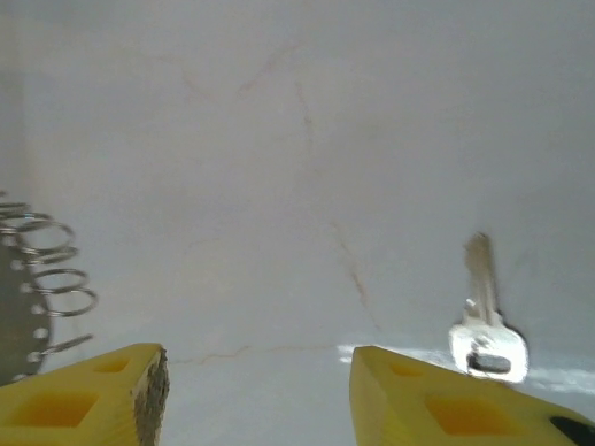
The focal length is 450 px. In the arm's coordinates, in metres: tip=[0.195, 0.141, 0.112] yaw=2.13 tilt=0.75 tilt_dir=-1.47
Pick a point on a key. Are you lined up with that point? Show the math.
Key: pixel (488, 351)
Spot straight below the gripper: (431, 261)
Gap right in the picture ≈ 0.023 m
Gap up in the picture ≈ -0.030 m
Picture right, in the arm's axes = (cos(yaw), sin(yaw)) = (cos(2.13), sin(2.13)) = (-0.531, 0.848)
Picture up, in the arm's axes = (-sin(yaw), cos(yaw)) = (-0.848, -0.531)
Move = gap right · picture right + gap up · picture up = 0.023 · (-0.531, 0.848) + (-0.030) · (-0.848, -0.531) = (0.013, 0.035) m
Target = tip + move = (0.195, 0.141) + (0.013, 0.035) = (0.208, 0.176) m
Length of the move = √(0.013² + 0.035²) = 0.037 m
Lined up (within 0.02 m)? 0.037 ≥ 0.02, so no
